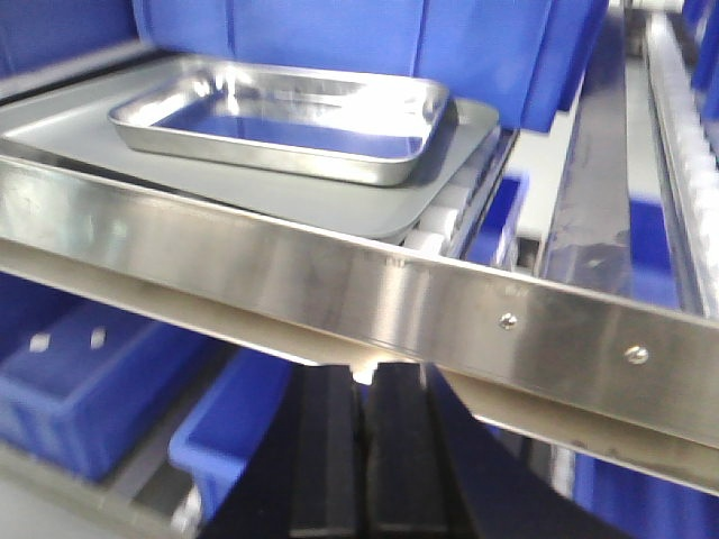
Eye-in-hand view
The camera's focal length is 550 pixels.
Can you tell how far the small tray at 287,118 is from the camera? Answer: 20.2 inches
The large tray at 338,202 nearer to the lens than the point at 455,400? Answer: No
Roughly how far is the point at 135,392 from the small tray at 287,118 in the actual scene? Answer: 19.8 inches
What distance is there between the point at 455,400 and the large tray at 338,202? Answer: 10.4 inches
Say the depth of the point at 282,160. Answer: 15.0 inches
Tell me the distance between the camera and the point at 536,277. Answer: 9.9 inches
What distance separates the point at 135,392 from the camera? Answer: 31.5 inches
